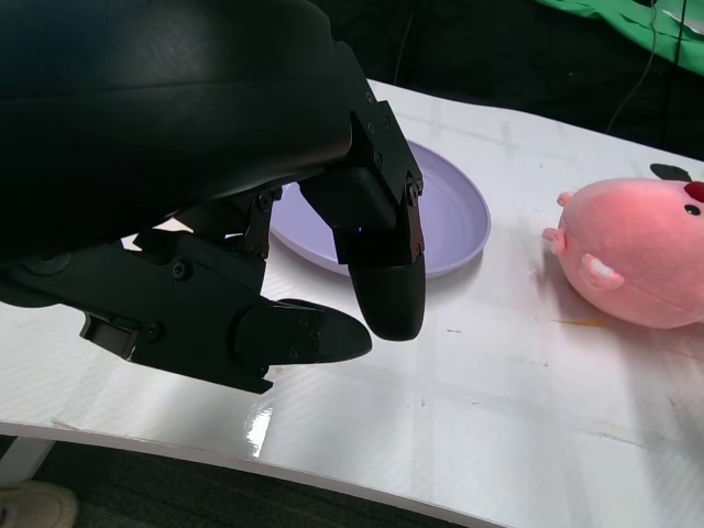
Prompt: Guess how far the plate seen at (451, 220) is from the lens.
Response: About 37 centimeters

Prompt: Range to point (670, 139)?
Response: About 87 centimeters

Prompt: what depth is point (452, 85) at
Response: About 90 centimeters

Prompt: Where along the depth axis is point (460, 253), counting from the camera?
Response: About 33 centimeters

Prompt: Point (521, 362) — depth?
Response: About 29 centimeters

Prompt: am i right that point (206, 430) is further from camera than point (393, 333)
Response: Yes

